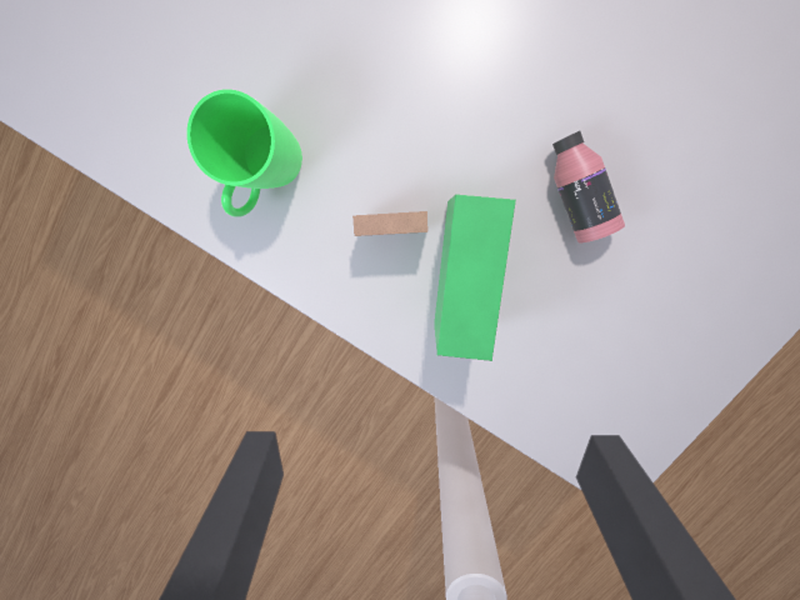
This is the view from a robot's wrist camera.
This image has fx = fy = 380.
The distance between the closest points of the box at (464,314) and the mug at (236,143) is 17.9 centimeters.
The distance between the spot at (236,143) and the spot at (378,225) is 20.2 centimeters.
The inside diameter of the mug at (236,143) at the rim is 8.0 centimeters.
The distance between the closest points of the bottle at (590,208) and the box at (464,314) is 7.0 centimeters.
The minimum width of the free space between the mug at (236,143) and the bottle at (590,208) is 28.8 centimeters.
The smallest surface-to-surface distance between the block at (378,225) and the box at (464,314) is 2.1 centimeters.
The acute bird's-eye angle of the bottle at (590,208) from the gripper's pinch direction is 64 degrees.
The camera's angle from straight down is 12 degrees.
